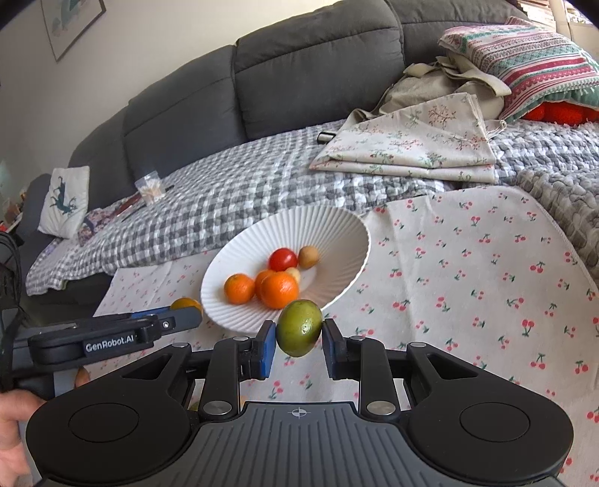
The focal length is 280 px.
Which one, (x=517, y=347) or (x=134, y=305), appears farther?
(x=134, y=305)

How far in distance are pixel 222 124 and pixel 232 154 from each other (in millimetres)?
192

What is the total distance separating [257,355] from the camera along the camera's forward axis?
97 mm

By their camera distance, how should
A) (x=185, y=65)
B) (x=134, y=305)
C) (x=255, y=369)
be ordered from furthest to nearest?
(x=185, y=65), (x=134, y=305), (x=255, y=369)

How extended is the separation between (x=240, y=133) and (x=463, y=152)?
0.777 metres

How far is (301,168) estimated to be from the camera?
0.492 m

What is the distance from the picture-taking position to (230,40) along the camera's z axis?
88.7 cm

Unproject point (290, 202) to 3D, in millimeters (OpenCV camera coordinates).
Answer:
(-16, -90, 441)

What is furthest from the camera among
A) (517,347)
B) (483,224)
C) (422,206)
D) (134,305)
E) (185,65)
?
(185,65)

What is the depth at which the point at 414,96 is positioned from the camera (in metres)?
0.506

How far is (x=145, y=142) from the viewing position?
0.976 meters

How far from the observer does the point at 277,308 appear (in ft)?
0.962

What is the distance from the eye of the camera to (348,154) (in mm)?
422

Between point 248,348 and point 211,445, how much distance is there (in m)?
0.056

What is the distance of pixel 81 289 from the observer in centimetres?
66.6

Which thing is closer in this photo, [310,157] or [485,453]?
[485,453]

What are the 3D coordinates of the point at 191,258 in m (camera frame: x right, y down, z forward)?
(-0.200, -0.002, 0.487)

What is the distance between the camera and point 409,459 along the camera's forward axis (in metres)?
0.039

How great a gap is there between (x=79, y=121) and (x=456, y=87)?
1844 mm

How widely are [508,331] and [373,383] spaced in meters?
0.207

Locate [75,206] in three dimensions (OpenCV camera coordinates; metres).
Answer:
(-1.114, -0.258, 1.032)

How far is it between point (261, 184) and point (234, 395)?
46.9 centimetres
